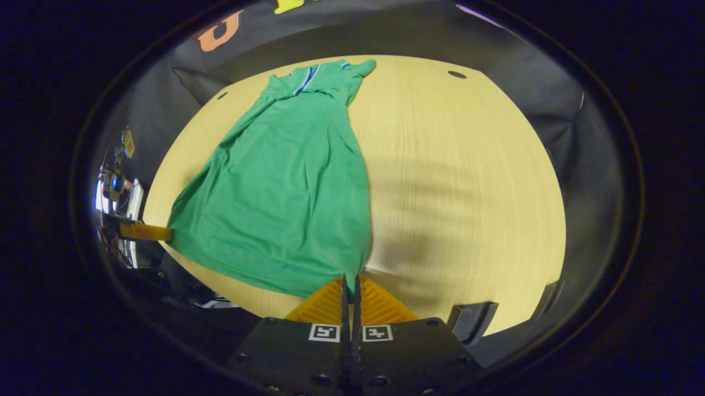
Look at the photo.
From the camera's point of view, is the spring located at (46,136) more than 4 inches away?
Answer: The camera can't see the spring from here.
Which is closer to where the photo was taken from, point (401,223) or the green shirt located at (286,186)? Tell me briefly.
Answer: Closer: point (401,223)
